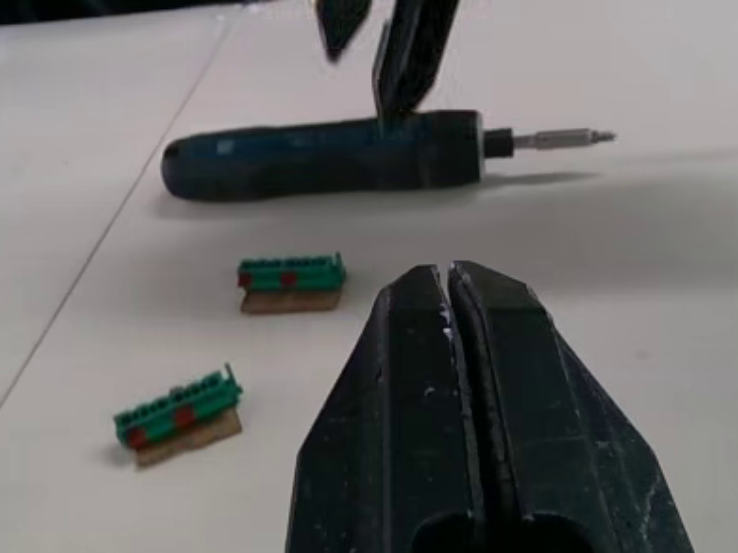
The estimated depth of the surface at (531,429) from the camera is 0.06 m.
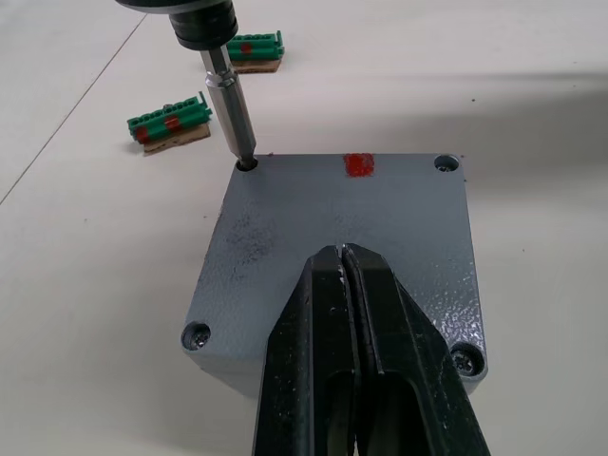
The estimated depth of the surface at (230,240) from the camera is 0.11 m.
